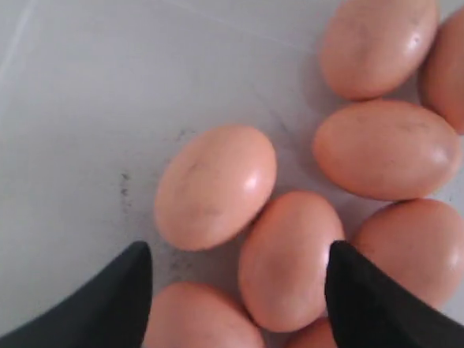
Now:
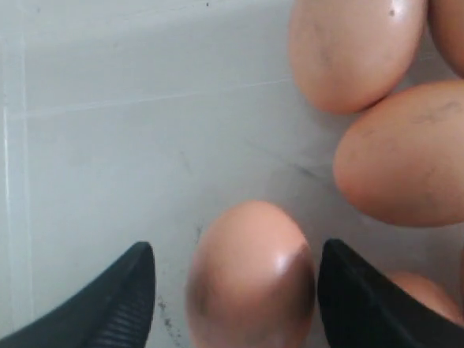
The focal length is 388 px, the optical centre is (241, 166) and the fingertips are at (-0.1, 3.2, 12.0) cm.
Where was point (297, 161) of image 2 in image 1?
[280, 115]
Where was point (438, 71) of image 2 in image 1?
[408, 95]
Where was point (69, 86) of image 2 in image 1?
out of view
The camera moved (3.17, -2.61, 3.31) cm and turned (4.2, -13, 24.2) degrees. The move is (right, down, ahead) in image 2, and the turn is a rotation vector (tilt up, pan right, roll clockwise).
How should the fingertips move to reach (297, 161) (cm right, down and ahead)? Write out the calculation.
Same point in image 1: (280, 115)
Lens distortion: small
With the camera's turn undone = (280, 115) rotated by (-4.2, 13, -24.2) degrees = (349, 111)
Shift in x = 349 - 297 = 52 px
Pixels from centre = 349 - 241 = 108 px
Depth = (focal length * move right - pixels from centre * move ahead) / shift = (388 * 3.17 - 108 * 3.31) / 52 = (1229.96 - 357.48) / 52 = 872.48 / 52 = 16.8 cm
Right of the camera = (x - centre x) * depth / focal length = (297 - 241) * 16.8 / 388 = 2.4 cm
Down from the camera = (y - centre y) * depth / focal length = (161 - 166) * 16.8 / 388 = -0.2 cm
Offset = (right, down, depth) - fingertips = (2.4, -0.2, 16.8) - (-0.1, 3.2, 12.0) = (2.5, -3.4, 4.8) cm
Would closing now pinch that exact spot? no
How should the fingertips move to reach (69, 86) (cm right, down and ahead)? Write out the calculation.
Same point in image 1: out of view, so can't triangulate
Estimated depth ~ 20.1 cm
Right of the camera = (x - centre x) * depth / focal length = (69 - 241) * 20.1 / 388 = -8.9 cm
Down from the camera = (y - centre y) * depth / focal length = (86 - 166) * 20.1 / 388 = -4.1 cm
Offset = (right, down, depth) - fingertips = (-8.9, -4.1, 20.1) - (-0.1, 3.2, 12.0) = (-8.8, -7.3, 8.1) cm
Would closing now pinch that exact spot? no
